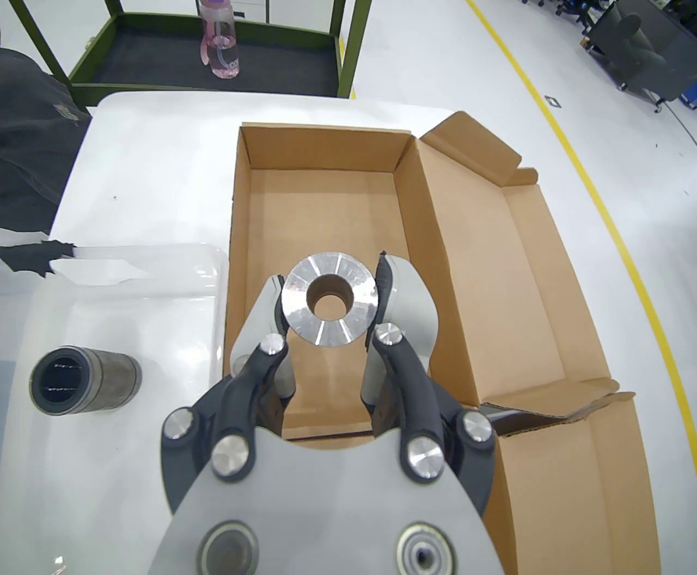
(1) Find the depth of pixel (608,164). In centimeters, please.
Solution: 158.1
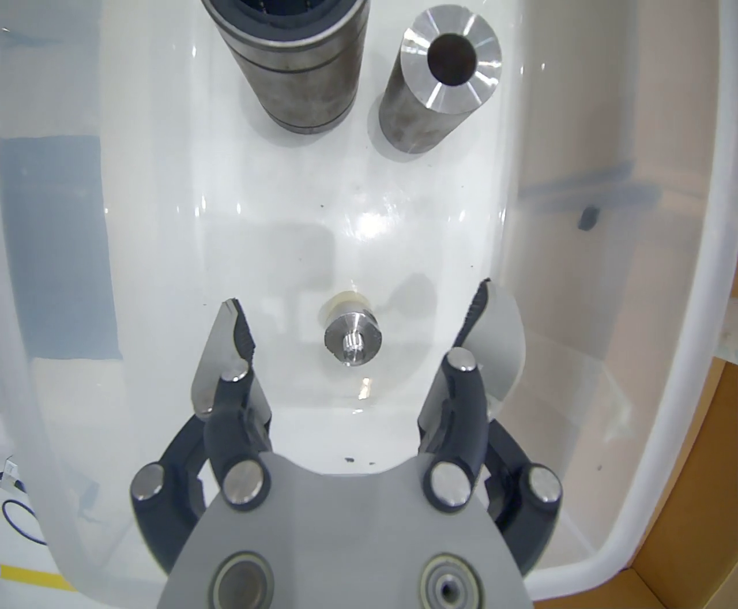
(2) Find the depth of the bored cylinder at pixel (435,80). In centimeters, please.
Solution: 9.5
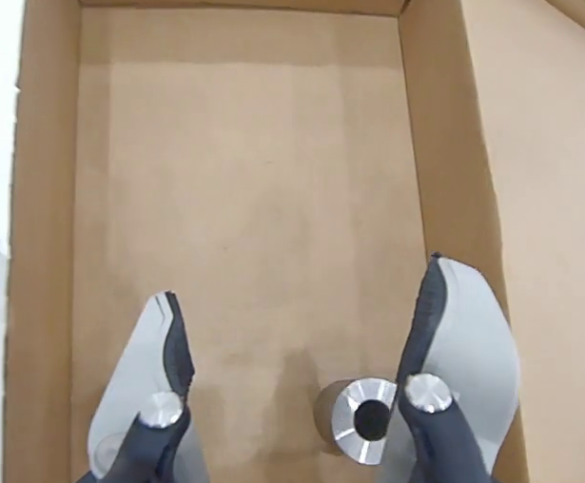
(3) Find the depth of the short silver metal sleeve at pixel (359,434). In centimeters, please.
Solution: 19.5
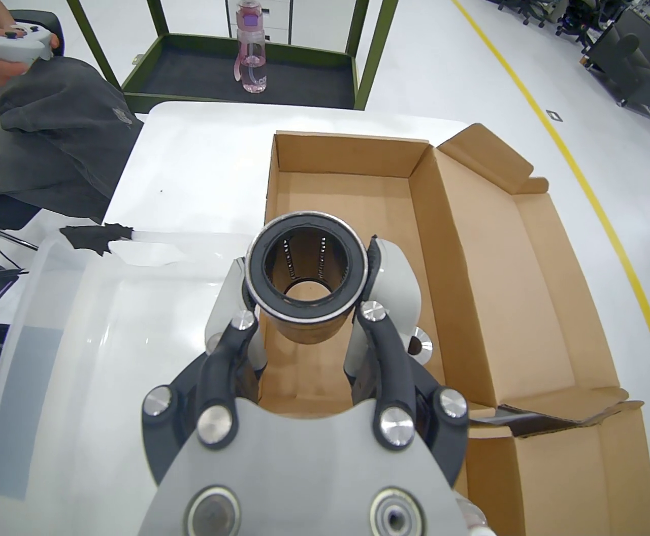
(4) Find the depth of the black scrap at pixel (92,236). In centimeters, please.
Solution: 20.7
